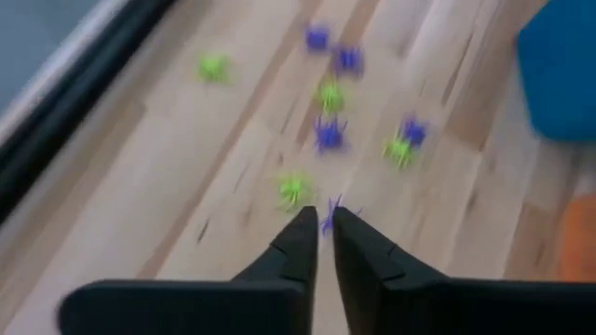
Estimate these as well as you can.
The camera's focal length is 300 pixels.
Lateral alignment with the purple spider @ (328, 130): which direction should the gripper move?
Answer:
Right
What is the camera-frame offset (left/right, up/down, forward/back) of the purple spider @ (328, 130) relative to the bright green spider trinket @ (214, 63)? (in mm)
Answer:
86 mm to the right / 51 mm down / 2 mm forward
